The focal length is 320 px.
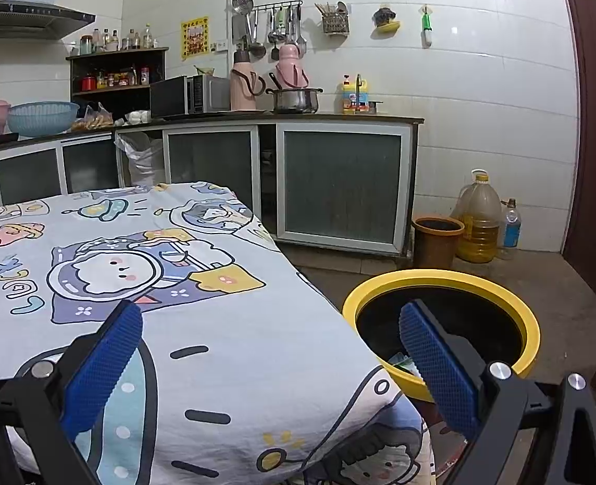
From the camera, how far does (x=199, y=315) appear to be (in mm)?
291

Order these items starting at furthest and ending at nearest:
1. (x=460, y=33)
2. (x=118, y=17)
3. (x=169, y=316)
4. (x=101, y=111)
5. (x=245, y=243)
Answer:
(x=118, y=17) > (x=101, y=111) > (x=460, y=33) > (x=245, y=243) > (x=169, y=316)

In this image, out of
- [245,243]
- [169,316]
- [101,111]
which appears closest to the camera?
[169,316]

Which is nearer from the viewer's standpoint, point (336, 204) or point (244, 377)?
point (244, 377)

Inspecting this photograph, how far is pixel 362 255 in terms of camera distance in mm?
1508

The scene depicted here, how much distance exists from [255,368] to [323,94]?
1.861m

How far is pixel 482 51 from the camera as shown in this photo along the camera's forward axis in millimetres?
1398

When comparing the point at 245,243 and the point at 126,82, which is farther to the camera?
the point at 126,82

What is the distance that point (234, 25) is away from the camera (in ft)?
5.811

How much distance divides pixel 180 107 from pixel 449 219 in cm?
165.0

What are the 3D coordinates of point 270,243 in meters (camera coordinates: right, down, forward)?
(-0.044, 0.002, 0.510)

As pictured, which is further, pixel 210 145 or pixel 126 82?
pixel 126 82

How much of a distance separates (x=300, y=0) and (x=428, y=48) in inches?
33.69

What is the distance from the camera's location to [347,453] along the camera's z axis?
0.236 meters

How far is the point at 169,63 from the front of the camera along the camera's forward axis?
6.639 feet

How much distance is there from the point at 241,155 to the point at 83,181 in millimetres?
1034

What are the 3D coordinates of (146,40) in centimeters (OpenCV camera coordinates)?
(-117.5, -156.8, 193.7)

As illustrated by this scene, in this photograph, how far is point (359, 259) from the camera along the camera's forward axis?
151.9 centimetres

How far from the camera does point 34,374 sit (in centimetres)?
5.7

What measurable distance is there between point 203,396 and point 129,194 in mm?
690

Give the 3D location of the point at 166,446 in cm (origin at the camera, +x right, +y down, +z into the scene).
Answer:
(-8.4, 14.1, 17.2)

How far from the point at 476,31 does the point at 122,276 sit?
2.060 m

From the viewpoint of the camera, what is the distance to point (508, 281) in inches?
53.97
